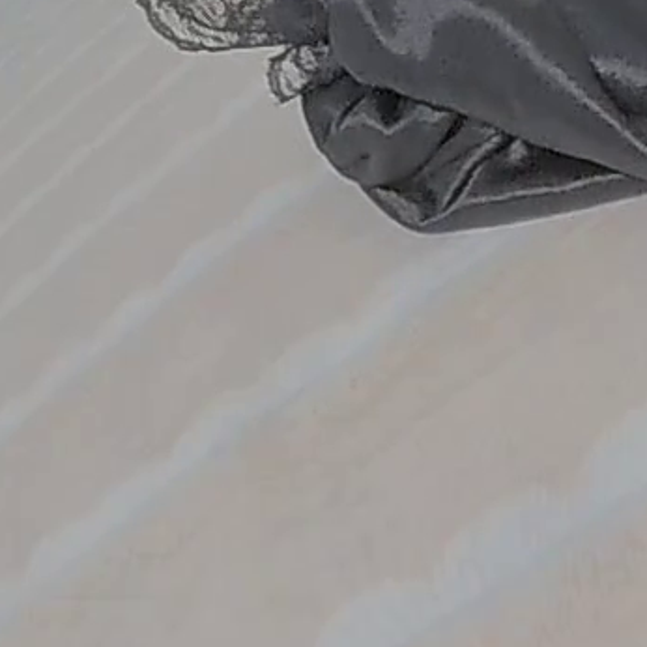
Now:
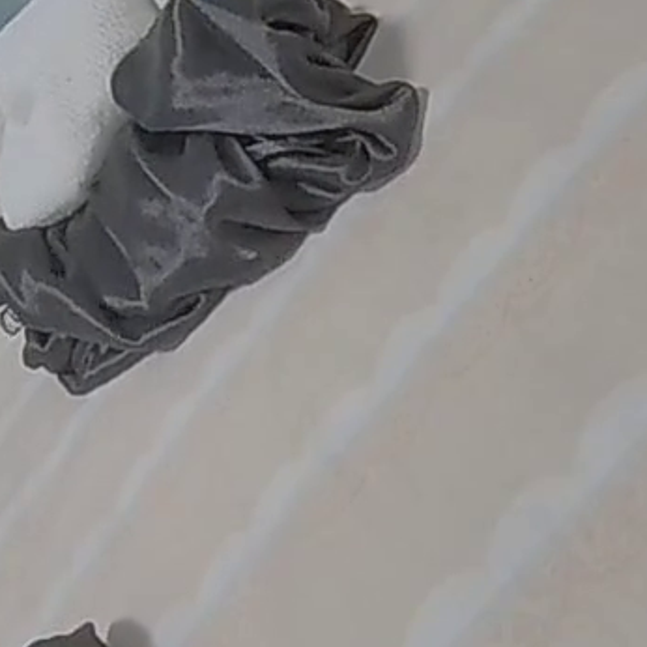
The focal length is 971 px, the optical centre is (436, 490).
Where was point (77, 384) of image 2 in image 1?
[425, 210]
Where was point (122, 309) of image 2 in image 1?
[645, 90]
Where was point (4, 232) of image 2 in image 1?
out of view
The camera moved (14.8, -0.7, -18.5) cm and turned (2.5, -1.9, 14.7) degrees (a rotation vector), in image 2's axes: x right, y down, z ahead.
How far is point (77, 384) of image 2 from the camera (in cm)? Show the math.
Match in image 1: (425, 210)
Lens distortion: too large to triangulate
Depth by eye ≈ 41.6 cm
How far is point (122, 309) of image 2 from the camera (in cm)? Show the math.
Match in image 1: (645, 90)
Lens distortion: too large to triangulate
Depth by eye ≈ 36.5 cm
